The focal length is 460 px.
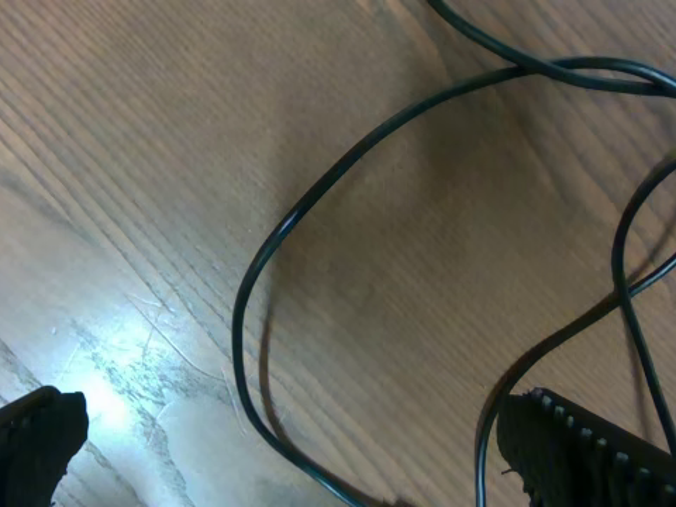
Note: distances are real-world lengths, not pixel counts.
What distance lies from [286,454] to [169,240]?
0.122m

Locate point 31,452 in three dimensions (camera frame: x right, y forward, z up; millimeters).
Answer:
(-55, 77, -36)

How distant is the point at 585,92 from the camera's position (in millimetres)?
255

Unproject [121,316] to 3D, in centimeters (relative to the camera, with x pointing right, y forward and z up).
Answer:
(-10.7, 21.6, -3.1)

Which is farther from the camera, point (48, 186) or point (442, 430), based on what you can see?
point (442, 430)

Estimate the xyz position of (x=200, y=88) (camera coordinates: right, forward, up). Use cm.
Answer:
(-6.9, 22.4, 8.3)

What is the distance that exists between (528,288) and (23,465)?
233 mm

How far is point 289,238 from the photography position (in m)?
0.230

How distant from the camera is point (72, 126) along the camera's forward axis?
8.41 inches

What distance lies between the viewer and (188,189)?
0.728 feet

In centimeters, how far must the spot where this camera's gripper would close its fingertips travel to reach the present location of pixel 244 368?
13.8

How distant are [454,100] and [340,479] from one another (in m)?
0.203

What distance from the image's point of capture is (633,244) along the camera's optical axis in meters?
0.258

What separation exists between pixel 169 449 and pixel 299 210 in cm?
13.5

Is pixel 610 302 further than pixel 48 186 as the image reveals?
Yes

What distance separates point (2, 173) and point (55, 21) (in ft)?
0.262

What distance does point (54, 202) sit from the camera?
212 mm

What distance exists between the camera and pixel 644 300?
0.258 meters

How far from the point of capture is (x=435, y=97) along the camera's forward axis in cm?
24.2

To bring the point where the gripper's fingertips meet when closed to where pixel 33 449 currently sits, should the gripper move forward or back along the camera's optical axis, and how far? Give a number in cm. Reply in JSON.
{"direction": "back", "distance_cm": 1.8}

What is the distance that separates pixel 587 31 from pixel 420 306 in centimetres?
17.3

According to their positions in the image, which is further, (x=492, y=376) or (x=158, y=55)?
(x=492, y=376)

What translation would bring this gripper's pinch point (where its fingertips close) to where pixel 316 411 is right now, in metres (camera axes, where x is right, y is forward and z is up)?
(-0.002, 0.136, -0.046)

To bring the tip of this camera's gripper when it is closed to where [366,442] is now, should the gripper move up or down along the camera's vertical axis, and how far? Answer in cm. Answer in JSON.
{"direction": "down", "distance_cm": 6.3}

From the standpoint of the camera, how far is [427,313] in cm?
24.0
